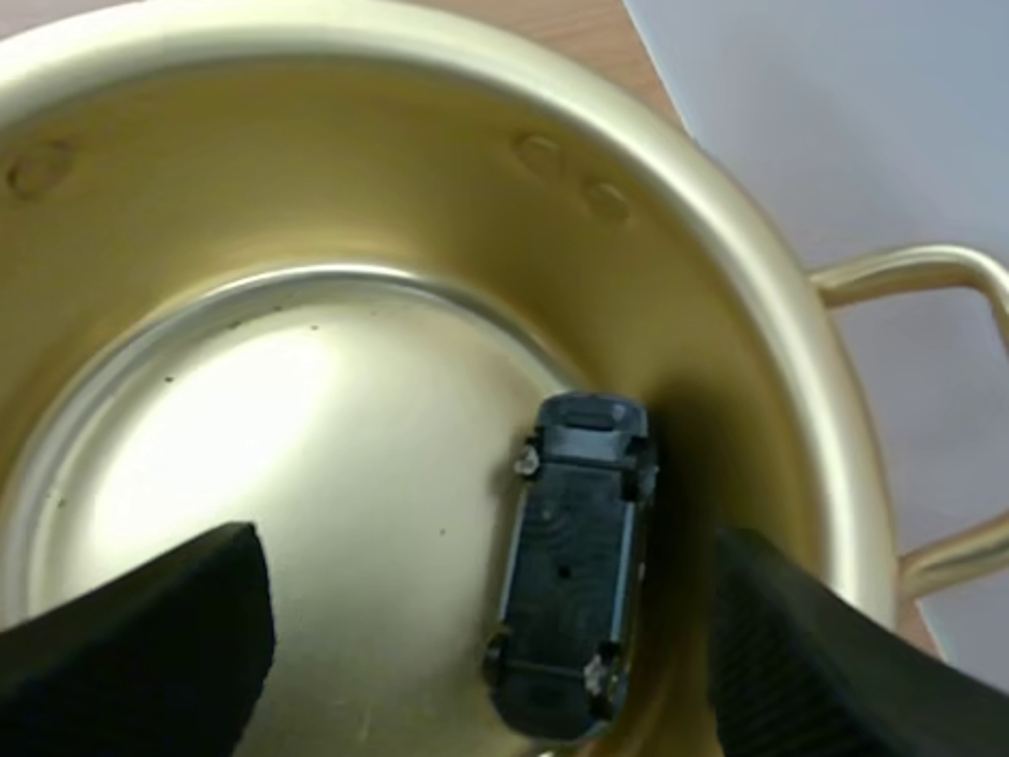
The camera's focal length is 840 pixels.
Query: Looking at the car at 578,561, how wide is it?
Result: 2.6 cm
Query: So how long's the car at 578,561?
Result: 6.6 cm
